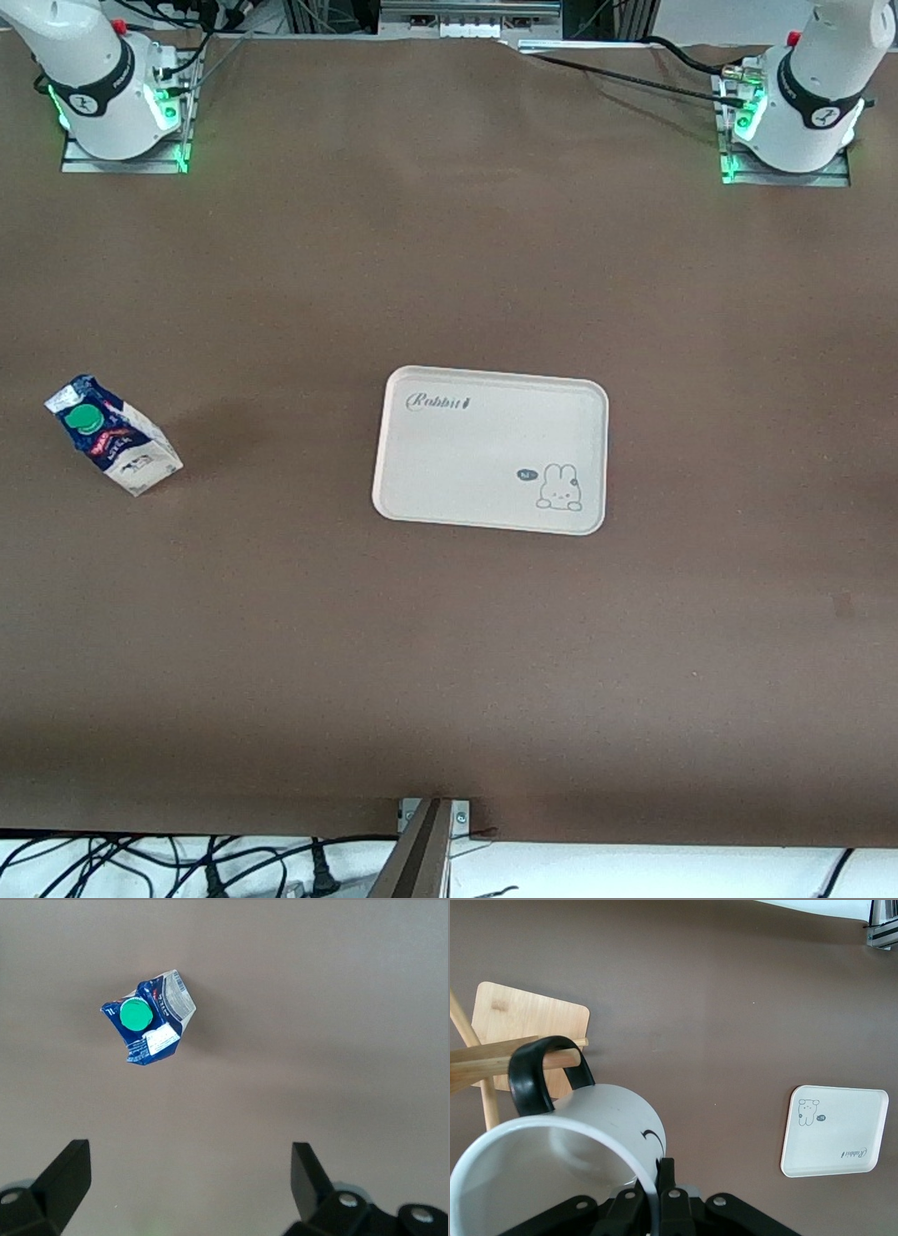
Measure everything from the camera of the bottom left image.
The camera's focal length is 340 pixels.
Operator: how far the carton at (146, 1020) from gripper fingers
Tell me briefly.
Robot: 195 mm, roughly.
